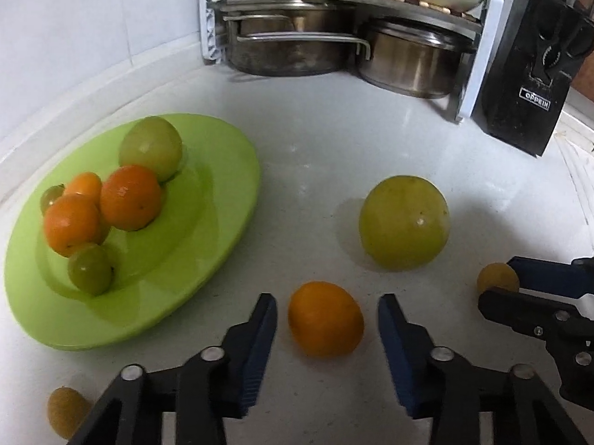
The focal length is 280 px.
I'm about to grab the orange. How wide is it? (in centimetres) Roughly is fine.
3 cm

How distant is the black knife block at pixel (534, 72) from the orange at pixel (326, 319)? (in centimetres) Roughly is fine.
34 cm

which is deeper the white counter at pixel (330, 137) or the orange
The white counter

